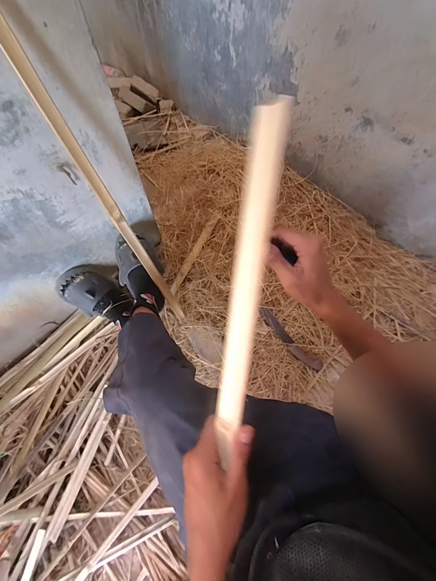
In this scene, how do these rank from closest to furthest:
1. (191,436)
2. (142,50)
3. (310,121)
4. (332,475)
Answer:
(191,436) < (332,475) < (310,121) < (142,50)

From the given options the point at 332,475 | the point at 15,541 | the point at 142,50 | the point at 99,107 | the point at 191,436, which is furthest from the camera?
the point at 142,50

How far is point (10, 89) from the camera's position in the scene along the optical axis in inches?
17.29

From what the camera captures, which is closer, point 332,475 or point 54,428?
point 332,475

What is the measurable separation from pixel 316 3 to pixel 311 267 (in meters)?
0.923

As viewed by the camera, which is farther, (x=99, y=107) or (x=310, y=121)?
(x=310, y=121)

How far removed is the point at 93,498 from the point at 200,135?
1584mm

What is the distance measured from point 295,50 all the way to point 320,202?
53.9 cm

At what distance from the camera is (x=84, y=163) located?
50.9 cm

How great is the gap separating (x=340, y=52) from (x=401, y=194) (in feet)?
1.666

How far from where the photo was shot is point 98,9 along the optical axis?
130.4 centimetres

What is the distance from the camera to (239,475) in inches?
10.68

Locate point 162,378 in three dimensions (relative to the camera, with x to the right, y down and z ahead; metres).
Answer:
(-0.088, 0.139, 0.404)

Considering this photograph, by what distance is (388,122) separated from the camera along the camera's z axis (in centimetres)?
82.4

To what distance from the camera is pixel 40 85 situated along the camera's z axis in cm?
41.2

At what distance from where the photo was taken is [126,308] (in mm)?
820

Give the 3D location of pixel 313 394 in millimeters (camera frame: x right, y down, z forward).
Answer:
(328, 356, 874)

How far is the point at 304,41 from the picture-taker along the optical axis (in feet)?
2.720

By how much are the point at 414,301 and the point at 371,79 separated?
78.5 cm

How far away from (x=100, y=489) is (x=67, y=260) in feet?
2.272

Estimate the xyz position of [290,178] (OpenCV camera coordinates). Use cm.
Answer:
(33.3, -51.4, 117.1)

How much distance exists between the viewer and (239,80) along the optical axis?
108.0 cm

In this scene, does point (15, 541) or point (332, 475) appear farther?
point (15, 541)
